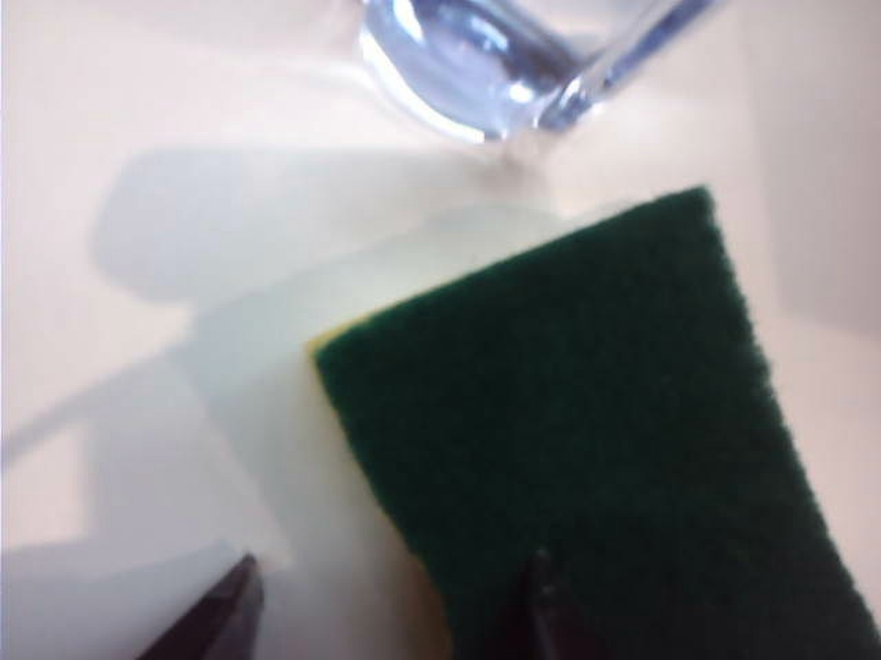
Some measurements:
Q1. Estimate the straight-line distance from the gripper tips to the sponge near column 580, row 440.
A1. 3.8 centimeters

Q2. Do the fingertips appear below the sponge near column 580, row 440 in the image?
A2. yes

